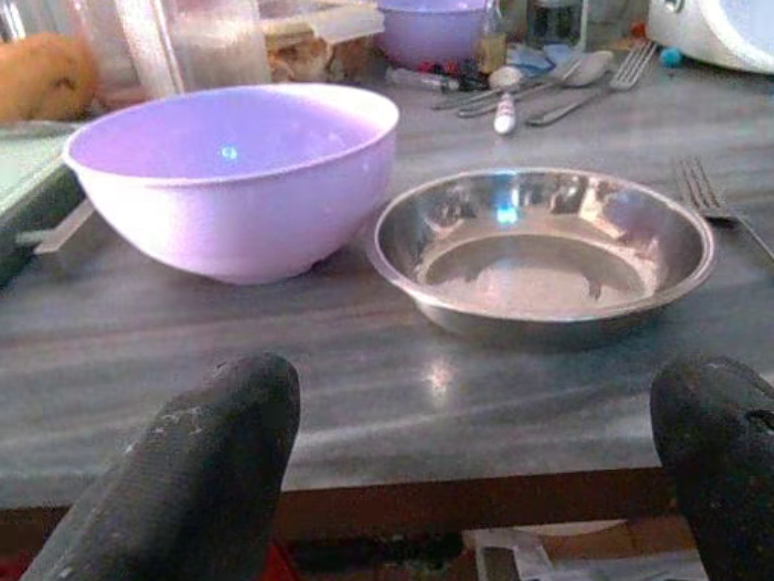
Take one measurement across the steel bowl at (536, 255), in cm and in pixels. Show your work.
Actual span ≈ 13.6 cm
Opposite edges: (369, 247), (713, 264)
Span in the image = √((713 - 369)² + (264 - 247)²) = 344 px
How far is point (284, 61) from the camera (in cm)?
49.9
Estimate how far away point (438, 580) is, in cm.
91.6
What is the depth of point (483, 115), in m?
0.489
